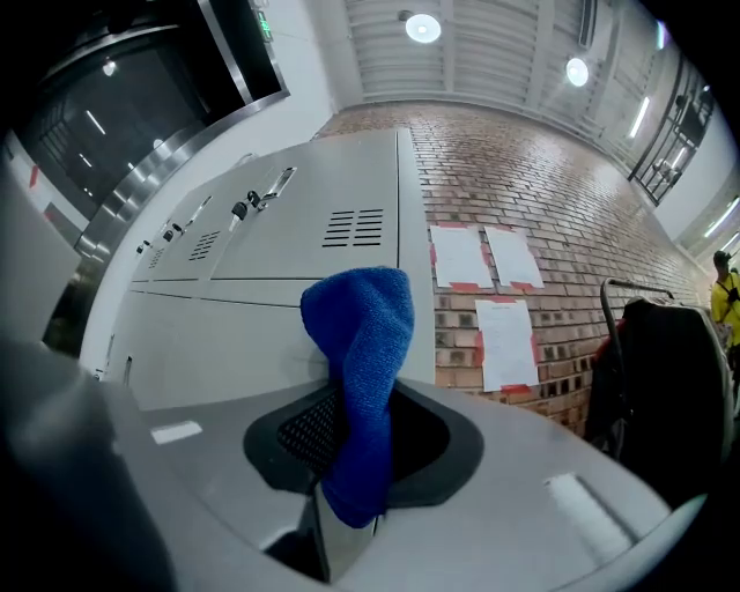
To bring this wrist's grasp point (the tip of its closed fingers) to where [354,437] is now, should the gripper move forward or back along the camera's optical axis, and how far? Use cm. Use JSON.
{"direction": "back", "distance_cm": 2.9}

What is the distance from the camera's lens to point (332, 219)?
0.687 ft

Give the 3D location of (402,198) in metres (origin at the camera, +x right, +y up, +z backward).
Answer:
(0.043, 0.123, -0.209)

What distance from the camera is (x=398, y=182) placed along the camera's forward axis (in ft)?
0.746

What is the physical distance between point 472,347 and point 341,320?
0.549m

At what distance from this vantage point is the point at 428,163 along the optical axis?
0.973 meters

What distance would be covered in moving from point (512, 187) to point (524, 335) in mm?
916

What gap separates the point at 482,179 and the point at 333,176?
1.069m

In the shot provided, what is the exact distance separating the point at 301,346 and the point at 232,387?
0.287 feet

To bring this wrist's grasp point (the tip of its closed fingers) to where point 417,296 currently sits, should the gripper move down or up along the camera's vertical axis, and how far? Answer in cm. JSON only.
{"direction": "up", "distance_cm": 5.0}

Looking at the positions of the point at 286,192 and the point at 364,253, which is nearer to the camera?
the point at 364,253

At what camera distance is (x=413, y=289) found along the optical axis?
0.151m

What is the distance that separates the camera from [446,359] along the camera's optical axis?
0.498 metres

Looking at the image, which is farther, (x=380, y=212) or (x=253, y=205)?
(x=253, y=205)

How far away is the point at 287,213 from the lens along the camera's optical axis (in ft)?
0.768

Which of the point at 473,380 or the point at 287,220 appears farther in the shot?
the point at 473,380

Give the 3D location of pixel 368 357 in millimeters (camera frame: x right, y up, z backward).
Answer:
(-1, -32, -83)

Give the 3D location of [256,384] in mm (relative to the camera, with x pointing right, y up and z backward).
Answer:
(-103, -84, -132)

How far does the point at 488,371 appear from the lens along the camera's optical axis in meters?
0.456

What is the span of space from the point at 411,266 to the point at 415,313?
47 mm

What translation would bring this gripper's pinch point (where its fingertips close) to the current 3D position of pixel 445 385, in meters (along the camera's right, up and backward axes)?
(0.236, -0.227, -0.359)

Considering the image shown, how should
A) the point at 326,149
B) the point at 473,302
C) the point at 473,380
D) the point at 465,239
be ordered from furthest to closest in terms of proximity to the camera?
the point at 465,239, the point at 473,302, the point at 473,380, the point at 326,149

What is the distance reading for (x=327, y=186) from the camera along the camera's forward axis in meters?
0.248

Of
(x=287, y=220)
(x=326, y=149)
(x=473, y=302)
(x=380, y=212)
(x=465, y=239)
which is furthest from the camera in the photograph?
(x=465, y=239)

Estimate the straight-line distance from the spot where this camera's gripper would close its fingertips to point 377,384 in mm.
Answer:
29

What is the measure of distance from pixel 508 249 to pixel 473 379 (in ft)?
1.827

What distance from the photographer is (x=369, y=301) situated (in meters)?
0.094
